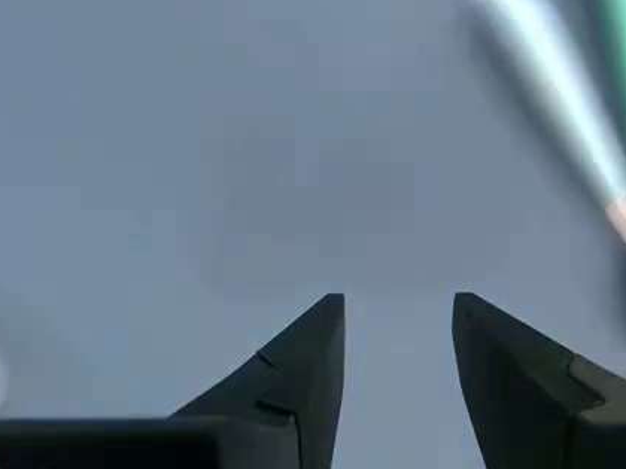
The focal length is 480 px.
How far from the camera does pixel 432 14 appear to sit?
0.17 m

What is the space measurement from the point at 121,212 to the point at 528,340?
5.94 inches

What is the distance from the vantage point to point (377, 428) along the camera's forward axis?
194 millimetres

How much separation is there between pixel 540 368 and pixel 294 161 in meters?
0.12

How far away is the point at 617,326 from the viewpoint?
0.599 ft

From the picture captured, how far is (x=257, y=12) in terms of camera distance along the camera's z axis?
170 millimetres

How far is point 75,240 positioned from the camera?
0.19 meters

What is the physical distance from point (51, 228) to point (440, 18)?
0.519 feet

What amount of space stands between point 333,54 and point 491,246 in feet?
0.30

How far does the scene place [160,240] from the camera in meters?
0.18

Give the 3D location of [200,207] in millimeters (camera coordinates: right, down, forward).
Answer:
(-40, -10, 182)

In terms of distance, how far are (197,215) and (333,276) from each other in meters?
0.06

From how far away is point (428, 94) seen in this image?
0.17m

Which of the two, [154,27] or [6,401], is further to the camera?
[6,401]

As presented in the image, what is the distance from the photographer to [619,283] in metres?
0.18

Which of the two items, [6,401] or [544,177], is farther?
[6,401]

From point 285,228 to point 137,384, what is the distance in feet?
0.28

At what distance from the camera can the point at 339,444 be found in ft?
0.64

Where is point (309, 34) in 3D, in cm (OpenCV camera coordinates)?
(-0.1, -6.9, 17.0)

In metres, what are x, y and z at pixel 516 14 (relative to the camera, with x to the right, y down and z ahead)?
(0.069, -0.075, 0.159)
